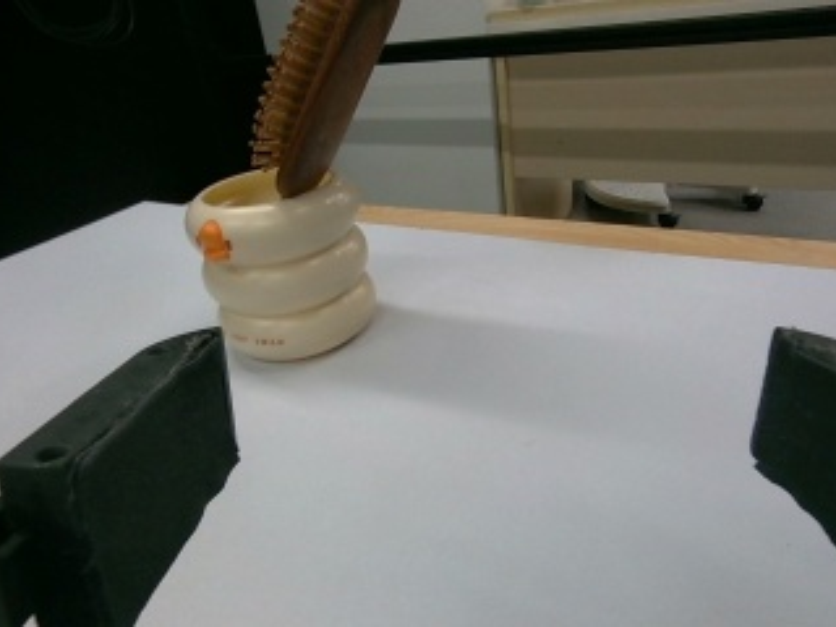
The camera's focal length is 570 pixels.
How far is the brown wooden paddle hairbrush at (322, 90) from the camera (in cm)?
27.6
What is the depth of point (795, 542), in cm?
20.7
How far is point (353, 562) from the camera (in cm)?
22.1
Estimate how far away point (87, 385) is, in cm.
35.5
